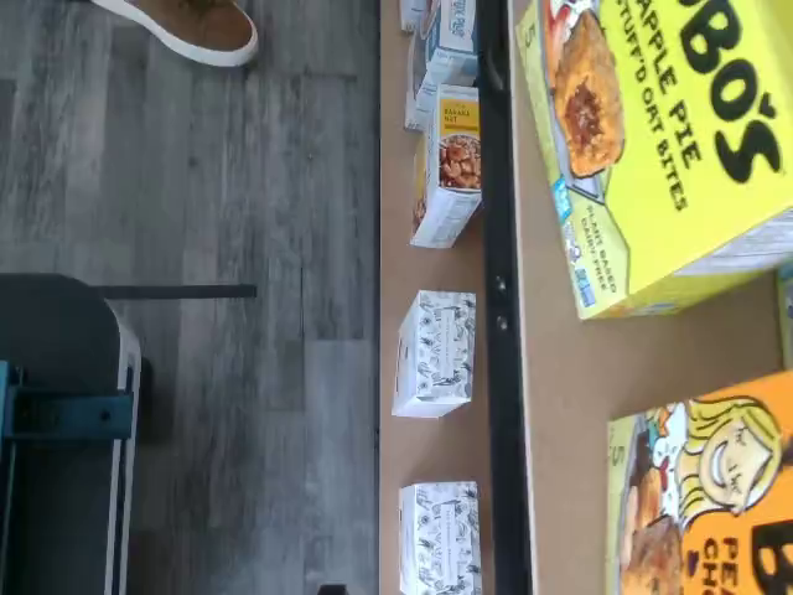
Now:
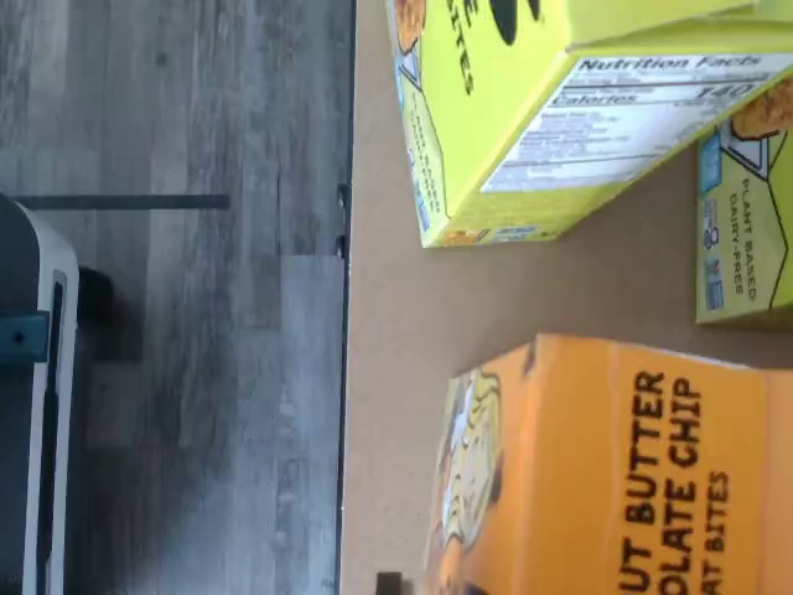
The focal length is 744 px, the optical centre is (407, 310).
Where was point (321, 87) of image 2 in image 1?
[340, 188]
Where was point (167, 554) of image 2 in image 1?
out of view
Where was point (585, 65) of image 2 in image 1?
out of view
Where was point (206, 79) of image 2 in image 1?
[234, 180]
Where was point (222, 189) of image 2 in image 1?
[249, 279]
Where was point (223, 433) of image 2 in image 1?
[251, 512]
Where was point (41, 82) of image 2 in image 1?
[78, 181]
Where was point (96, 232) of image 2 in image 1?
[129, 320]
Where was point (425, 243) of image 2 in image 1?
[584, 317]
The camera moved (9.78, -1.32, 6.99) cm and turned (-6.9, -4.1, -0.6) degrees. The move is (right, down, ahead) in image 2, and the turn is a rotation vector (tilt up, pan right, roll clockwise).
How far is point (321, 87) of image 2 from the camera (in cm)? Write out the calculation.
Match in image 1: (340, 188)
Lens distortion: small
Corrected for the turn = (340, 188) rotated by (6.9, 4.1, 0.6) degrees = (394, 94)
Shift in x = 394 - 321 = 73 px
Pixels from centre = 394 - 407 = -13 px
Depth = (focal length · move right - pixels from centre · move ahead) / shift = (744 · 9.78 - (-13) · 6.99) / 73 = (7276.32 - (-90.87)) / 73 = 7367.19 / 73 = 100.9 cm
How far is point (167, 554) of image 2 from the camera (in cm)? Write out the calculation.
Match in image 1: out of view, so can't triangulate
Estimated depth ≈ 91.2 cm
